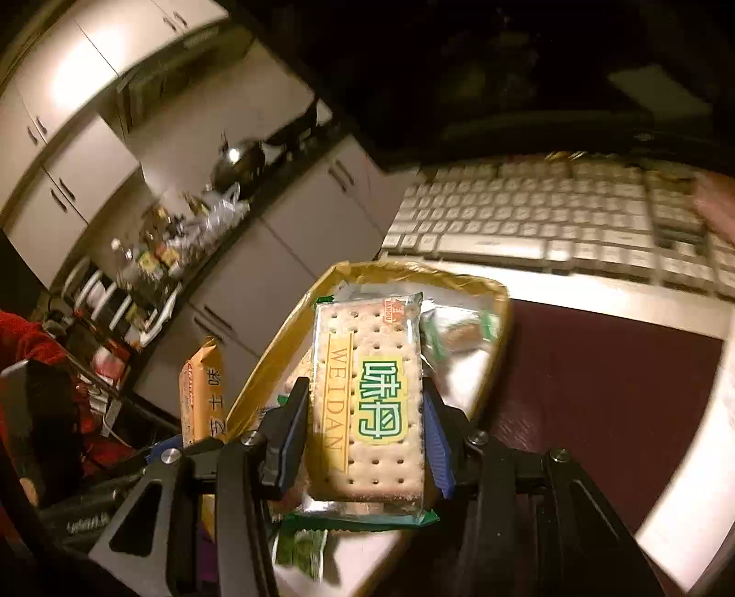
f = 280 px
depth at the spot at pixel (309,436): 10 centimeters
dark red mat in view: 1
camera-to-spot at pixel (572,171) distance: 19 centimeters
